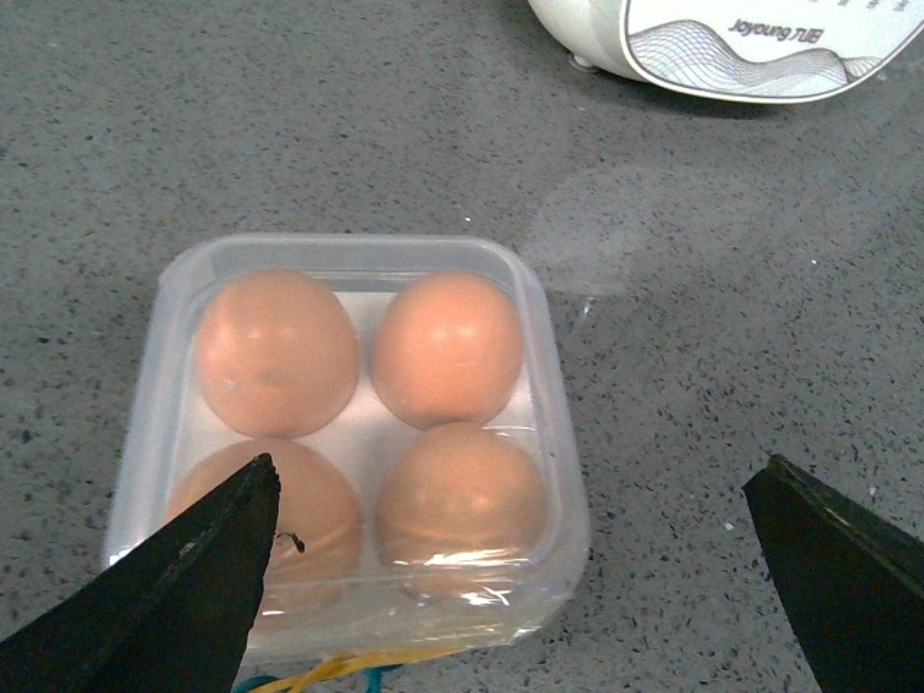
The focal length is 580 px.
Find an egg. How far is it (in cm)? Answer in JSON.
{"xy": [277, 342], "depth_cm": 12.9}
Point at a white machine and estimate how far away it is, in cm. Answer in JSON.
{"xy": [781, 51], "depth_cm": 25.7}
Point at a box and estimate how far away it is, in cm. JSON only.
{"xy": [175, 429], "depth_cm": 12.7}
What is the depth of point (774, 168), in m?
0.29
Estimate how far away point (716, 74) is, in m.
0.27
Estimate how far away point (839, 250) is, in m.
0.27
